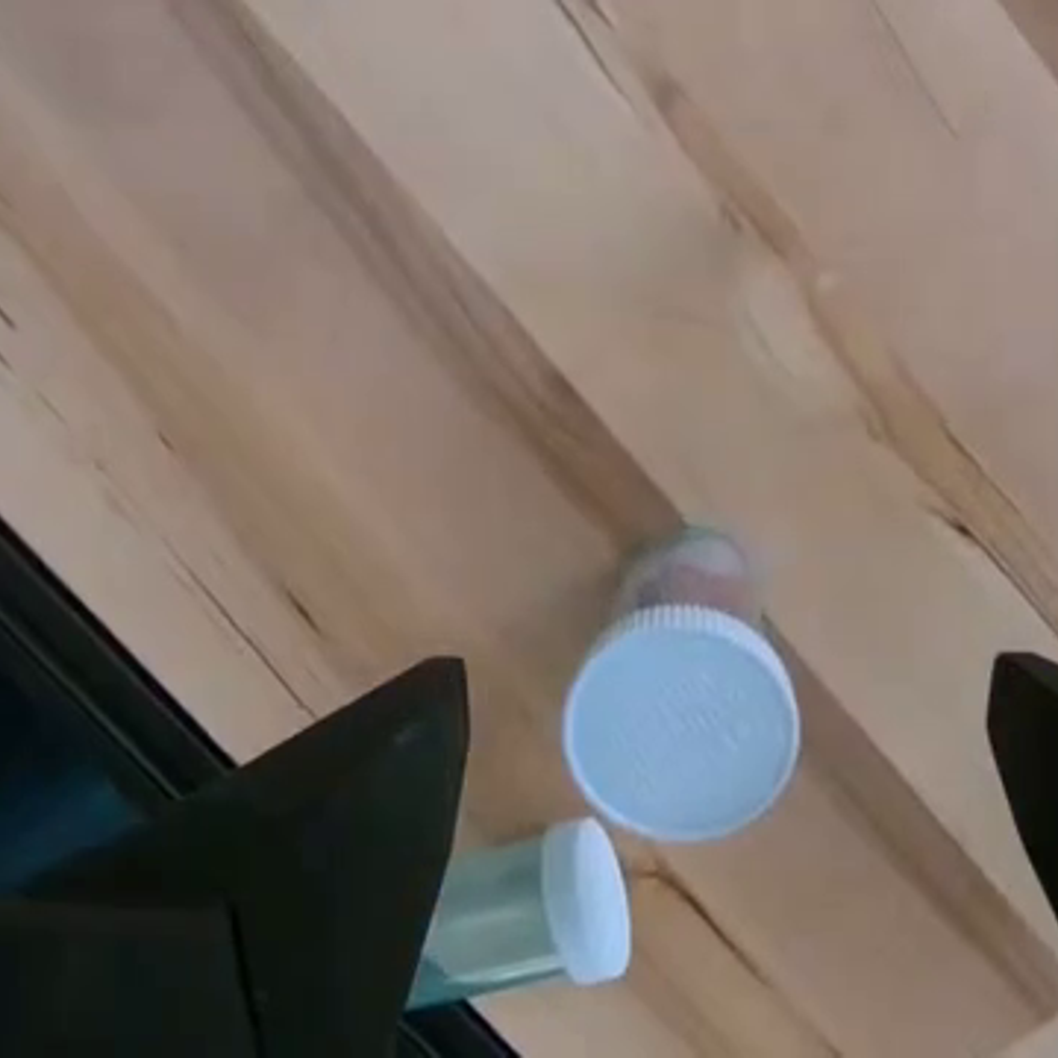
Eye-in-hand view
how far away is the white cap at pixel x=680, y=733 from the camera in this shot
10.6 cm.

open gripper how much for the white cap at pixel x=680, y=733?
2.6 cm.

